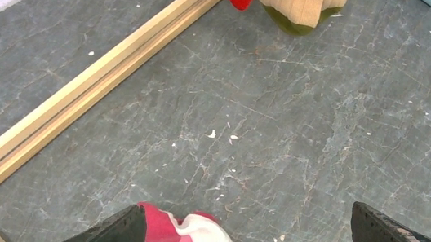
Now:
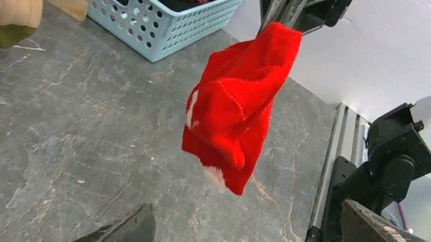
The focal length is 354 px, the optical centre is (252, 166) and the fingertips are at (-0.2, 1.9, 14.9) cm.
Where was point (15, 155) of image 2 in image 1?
[326, 111]
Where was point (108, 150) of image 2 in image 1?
[390, 106]
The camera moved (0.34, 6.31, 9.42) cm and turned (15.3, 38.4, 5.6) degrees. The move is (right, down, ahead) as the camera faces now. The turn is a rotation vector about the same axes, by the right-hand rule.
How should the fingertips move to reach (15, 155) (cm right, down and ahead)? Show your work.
Same point in image 1: (326, 111)
Lens distortion: small
Corrected for the turn = (326, 111) rotated by (-15.3, -38.4, -5.6) degrees = (72, 214)
Parallax in y = 214 − 155 = 59 px
Pixels from centre = 214 − 166 = 48 px
Depth = (focal length × move down − pixels from centre × move ahead) ÷ parallax = (354 × 6.31 − 48 × 9.42) ÷ 59 = (2233.74 − 452.16) ÷ 59 = 1781.58 ÷ 59 = 30.2 cm
Right of the camera ≈ -20.4 cm
Down from the camera ≈ -1.0 cm
From the fingertips = (right, down, depth) − fingertips = (-20.4, -1.0, 30.2) − (-0.2, 1.9, 14.9) = (-20.2, -2.9, 15.3) cm
Between the fingers? no
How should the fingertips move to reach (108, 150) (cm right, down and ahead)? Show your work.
Same point in image 1: (390, 106)
Lens distortion: small
Corrected for the turn = (390, 106) rotated by (-15.3, -38.4, -5.6) degrees = (140, 204)
Parallax in y = 204 − 150 = 54 px
Pixels from centre = 204 − 166 = 38 px
Depth = (focal length × move down − pixels from centre × move ahead) ÷ parallax = (354 × 6.31 − 38 × 9.42) ÷ 54 = (2233.74 − 357.96) ÷ 54 = 1875.78 ÷ 54 = 34.7 cm
Right of the camera = (x − centre x) × depth ÷ focal length = (108 − 252) × 34.7 ÷ 354 = -14.1 cm
Down from the camera = (y − centre y) × depth ÷ focal length = (150 − 166) × 34.7 ÷ 354 = -1.6 cm
From the fingertips = (right, down, depth) − fingertips = (-14.1, -1.6, 34.7) − (-0.2, 1.9, 14.9) = (-13.9, -3.5, 19.8) cm
Between the fingers? no
